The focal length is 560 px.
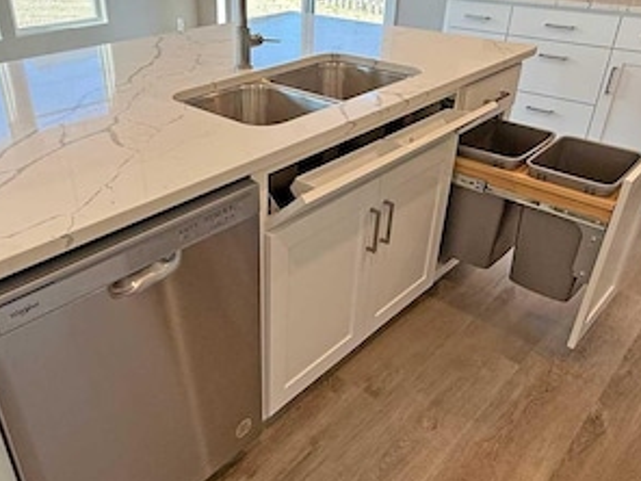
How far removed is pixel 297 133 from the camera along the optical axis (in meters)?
1.25

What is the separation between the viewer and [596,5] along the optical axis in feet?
9.04

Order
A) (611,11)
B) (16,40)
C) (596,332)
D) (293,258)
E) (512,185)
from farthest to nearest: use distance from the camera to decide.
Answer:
(16,40), (611,11), (596,332), (512,185), (293,258)

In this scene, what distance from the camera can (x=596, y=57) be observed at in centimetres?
286

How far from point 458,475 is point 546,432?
330 millimetres

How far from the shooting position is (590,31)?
9.29ft

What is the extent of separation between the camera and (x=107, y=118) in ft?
4.17

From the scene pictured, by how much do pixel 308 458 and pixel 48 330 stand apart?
3.11 feet

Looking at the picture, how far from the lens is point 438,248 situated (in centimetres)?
205

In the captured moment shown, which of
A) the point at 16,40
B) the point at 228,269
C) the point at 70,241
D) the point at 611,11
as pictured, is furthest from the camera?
the point at 16,40

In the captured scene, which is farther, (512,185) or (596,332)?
(596,332)

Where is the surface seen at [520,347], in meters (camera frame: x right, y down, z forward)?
(0.67, 0.36, 2.04)

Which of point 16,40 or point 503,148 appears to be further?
point 16,40

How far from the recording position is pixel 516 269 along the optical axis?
1883 millimetres

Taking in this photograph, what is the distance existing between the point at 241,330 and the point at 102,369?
0.36m

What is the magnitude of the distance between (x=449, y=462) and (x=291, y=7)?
4.33 m

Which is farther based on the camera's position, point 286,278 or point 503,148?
point 503,148

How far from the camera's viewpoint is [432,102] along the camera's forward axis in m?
1.66

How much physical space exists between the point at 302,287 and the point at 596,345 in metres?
1.20

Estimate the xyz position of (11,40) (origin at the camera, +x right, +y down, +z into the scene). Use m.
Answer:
(-2.45, -1.59, 4.04)

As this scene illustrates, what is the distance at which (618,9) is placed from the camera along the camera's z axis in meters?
2.71

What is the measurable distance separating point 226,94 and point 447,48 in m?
0.88

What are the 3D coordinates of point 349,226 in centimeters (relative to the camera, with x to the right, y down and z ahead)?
(6, -4, 151)
